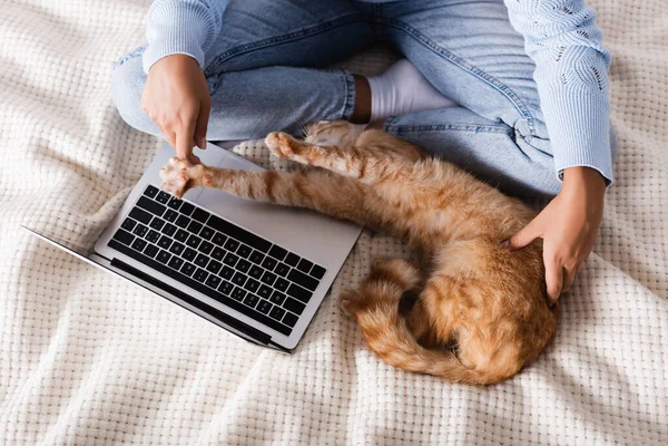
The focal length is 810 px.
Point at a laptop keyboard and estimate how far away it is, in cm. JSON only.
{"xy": [217, 259], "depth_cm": 103.2}
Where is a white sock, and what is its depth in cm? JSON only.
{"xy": [403, 93], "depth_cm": 116.0}
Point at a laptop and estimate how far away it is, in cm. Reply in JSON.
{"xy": [226, 253], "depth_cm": 103.5}
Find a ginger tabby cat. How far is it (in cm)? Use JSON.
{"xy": [444, 232], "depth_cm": 107.9}
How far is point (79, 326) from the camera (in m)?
1.020
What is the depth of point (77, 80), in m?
1.144
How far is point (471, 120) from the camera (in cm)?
110.1
